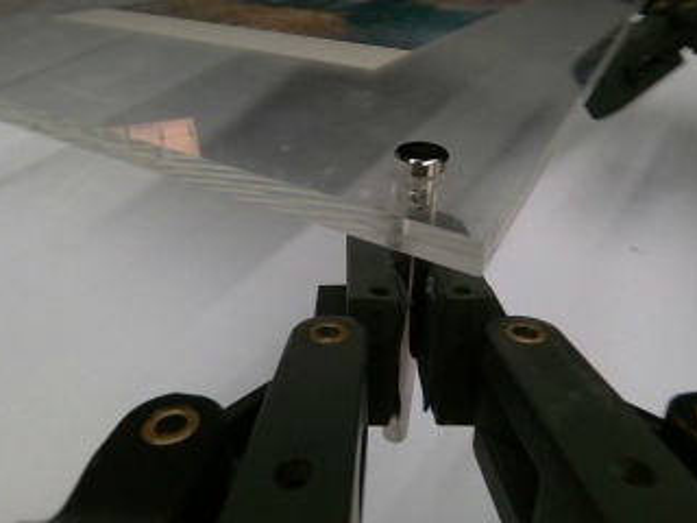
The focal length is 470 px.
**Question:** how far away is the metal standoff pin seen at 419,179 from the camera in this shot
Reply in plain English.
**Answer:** The camera sees the metal standoff pin seen at 419,179 at a depth of 89 millimetres.

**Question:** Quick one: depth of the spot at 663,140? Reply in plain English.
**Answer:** The spot at 663,140 sits 270 millimetres from the camera.

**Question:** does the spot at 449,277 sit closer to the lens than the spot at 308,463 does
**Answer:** no

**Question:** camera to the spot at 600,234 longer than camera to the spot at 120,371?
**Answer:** yes

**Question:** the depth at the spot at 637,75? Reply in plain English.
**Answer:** From the lens, the spot at 637,75 is about 195 millimetres away.

